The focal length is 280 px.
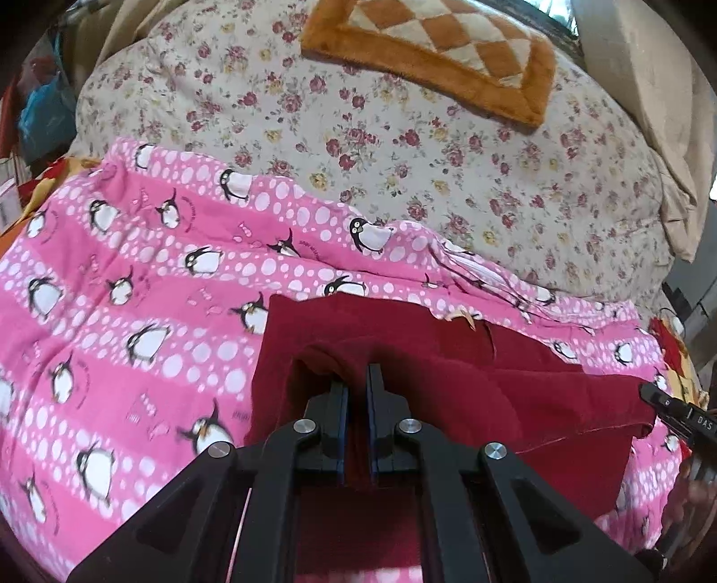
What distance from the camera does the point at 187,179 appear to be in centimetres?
30.9

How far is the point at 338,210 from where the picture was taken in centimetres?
32.7

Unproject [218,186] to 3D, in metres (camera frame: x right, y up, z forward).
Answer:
(-0.189, 0.155, 0.315)

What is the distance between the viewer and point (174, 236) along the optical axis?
0.32 m

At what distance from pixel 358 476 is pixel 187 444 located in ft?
0.48

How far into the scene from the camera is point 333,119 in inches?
13.06

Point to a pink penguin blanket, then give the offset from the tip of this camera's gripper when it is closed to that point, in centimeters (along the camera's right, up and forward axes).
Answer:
(135, 315), offset (-25.1, 1.9, 10.5)

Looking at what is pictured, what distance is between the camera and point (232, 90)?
0.31 meters

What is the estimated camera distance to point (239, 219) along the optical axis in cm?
33.5

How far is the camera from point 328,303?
0.936 feet

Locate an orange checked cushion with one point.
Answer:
[439, 48]

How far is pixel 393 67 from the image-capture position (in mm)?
288

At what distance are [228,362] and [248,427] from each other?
65 millimetres

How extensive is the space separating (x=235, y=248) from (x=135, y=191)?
0.679ft

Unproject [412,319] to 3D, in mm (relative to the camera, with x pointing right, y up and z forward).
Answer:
(61, -21, 310)

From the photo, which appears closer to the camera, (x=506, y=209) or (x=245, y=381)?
(x=245, y=381)

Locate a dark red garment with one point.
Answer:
(449, 371)

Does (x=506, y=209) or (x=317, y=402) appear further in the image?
(x=506, y=209)

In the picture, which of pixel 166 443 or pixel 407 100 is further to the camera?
pixel 407 100

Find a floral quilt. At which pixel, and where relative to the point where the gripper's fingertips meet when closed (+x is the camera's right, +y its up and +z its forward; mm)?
(404, 157), offset (65, 238, 220)

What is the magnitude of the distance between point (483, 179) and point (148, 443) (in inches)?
20.71
